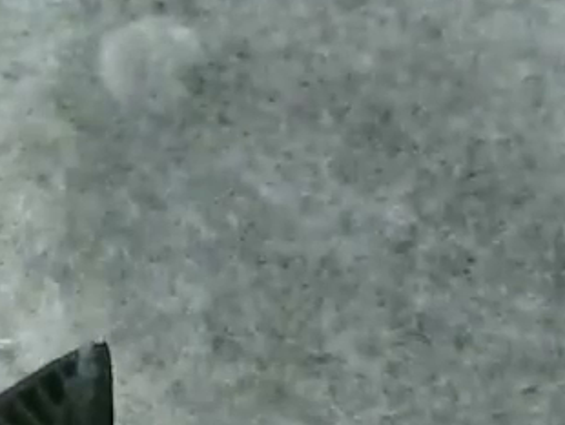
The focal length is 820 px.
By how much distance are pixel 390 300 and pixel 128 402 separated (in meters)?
0.048

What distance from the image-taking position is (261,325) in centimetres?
13.9

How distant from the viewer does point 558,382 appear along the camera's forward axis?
13.8 centimetres

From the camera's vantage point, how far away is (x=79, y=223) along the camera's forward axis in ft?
0.457

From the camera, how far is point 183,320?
0.139m

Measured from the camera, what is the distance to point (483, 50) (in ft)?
0.450

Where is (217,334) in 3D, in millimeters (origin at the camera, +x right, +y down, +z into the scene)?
(-11, 21, 139)

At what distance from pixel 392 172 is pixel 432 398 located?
38 millimetres

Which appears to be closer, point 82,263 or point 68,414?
point 68,414

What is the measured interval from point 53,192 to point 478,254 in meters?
0.072

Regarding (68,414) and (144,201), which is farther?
(144,201)

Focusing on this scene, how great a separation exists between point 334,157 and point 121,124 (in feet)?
0.120

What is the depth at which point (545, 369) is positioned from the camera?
13.8cm

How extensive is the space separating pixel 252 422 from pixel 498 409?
40 millimetres

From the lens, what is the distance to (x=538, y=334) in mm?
138

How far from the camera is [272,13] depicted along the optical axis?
0.138 meters

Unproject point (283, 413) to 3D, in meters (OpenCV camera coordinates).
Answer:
(0.000, 0.034, 0.139)

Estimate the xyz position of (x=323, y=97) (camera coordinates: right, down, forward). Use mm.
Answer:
(7, -19, 138)

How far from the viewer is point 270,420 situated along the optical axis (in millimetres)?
139

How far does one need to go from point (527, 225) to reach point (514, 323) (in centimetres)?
1.6
